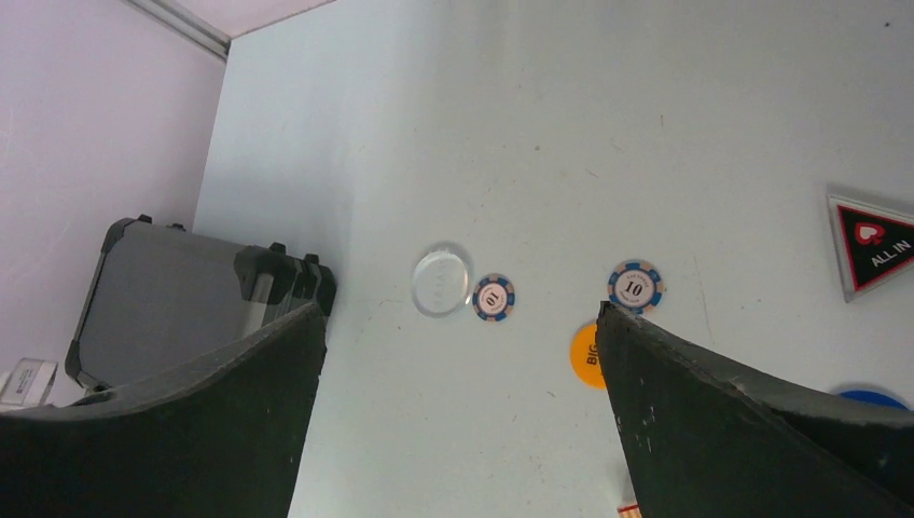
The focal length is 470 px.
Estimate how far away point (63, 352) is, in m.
0.59
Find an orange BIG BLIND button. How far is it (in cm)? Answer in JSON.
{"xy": [585, 362], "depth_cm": 35.9}
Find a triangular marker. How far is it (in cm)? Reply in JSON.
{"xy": [871, 227], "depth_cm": 28.5}
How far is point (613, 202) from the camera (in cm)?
37.4
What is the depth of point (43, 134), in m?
0.57
